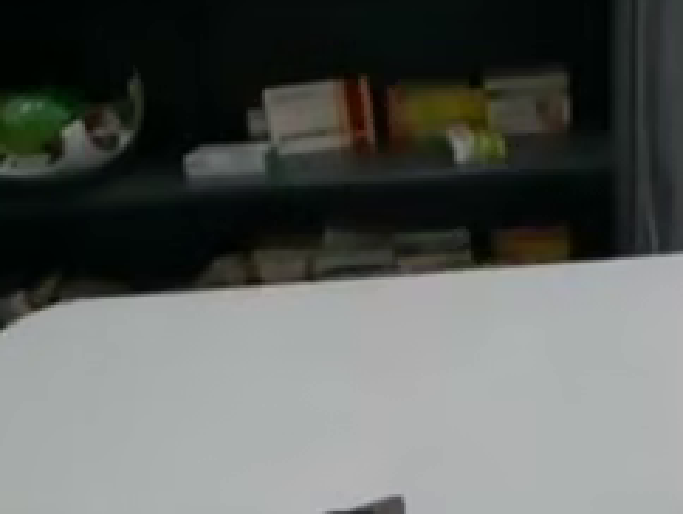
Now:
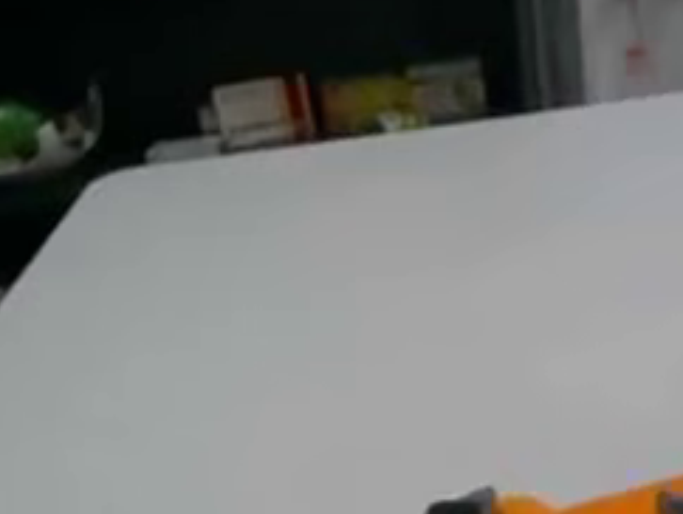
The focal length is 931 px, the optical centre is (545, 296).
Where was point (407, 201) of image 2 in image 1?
[478, 444]
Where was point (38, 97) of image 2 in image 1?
[70, 88]
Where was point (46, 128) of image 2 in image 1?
[74, 128]
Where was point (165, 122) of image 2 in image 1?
[209, 127]
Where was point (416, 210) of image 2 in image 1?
[491, 468]
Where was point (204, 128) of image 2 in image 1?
[252, 133]
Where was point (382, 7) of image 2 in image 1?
[461, 6]
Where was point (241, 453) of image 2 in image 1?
out of view
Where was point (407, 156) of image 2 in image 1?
[482, 325]
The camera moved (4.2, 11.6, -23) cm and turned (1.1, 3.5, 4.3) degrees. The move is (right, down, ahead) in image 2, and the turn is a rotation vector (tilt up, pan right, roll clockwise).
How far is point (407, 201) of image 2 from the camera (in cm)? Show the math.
Same point in image 1: (478, 444)
Lens distortion: small
Without the rotation = (478, 444) rotated by (-1.1, -3.5, -4.3) degrees = (432, 470)
Shift in y = 470 − 201 = 269 px
Pixels from centre = 470 − 296 = 174 px
Depth = (focal length × move down − pixels from centre × move ahead) / shift = (931 × 11.6 − 174 × (-23)) / 269 = (10799.6 − (-4002)) / 269 = 14801.6 / 269 = 55.0 cm
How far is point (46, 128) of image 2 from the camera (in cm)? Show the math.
Same point in image 1: (74, 128)
Lens distortion: small
Without the rotation = (74, 128) rotated by (-1.1, -3.5, -4.3) degrees = (-9, 180)
Shift in x = -9 − 46 = -55 px
Pixels from centre = -9 − 545 = -554 px
Depth = (focal length × move right − pixels from centre × move ahead) / shift = (931 × 4.2 − (-554) × (-23)) / (-55) = (3910.2 − 12742) / (-55) = -8831.8 / (-55) = 160.6 cm
